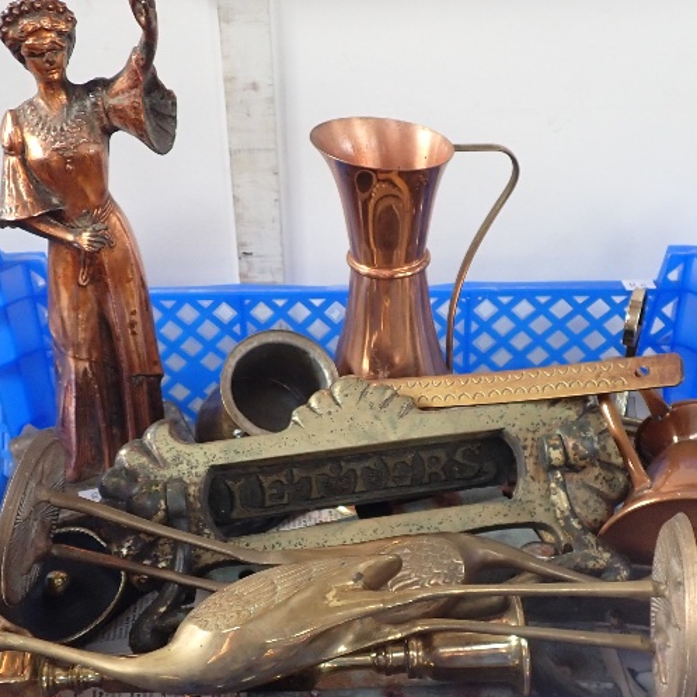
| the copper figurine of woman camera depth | 21.6 inches |
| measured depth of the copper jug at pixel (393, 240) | 22.1 inches |
